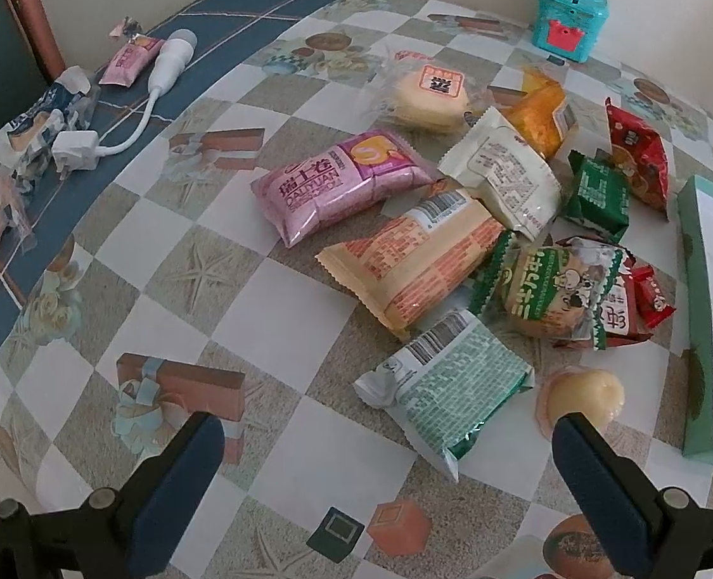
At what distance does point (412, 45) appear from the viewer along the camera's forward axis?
0.357 metres

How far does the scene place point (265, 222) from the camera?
0.253 metres

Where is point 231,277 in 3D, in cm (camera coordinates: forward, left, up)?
(23.5, 7.9, 0.8)

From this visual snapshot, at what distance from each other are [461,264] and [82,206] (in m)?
0.316

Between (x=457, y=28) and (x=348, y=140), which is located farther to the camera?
(x=457, y=28)

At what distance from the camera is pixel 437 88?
0.825ft

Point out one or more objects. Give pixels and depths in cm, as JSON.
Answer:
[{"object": "orange packet", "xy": [419, 262], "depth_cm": 19.6}, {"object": "pink packet", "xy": [346, 183], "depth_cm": 22.0}, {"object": "teal tin", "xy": [571, 18], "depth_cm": 30.2}, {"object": "green-patterned packet", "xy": [451, 386], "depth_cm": 16.9}, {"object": "pale yellow jelly cup", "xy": [584, 398], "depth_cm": 15.7}]

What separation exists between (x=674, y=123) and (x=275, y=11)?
0.524 metres

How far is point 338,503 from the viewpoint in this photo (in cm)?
17.2

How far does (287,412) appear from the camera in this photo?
0.641 ft

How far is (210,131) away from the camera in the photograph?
30.4 cm

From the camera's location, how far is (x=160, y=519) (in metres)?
0.066

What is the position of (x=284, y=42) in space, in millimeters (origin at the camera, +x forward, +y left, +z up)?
(374, 87, 282)

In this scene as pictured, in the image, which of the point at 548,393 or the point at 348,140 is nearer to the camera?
the point at 548,393

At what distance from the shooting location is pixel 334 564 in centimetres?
15.6

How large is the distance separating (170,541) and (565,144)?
13.95 inches

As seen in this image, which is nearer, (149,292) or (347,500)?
(347,500)

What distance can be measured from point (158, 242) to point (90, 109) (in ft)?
0.835
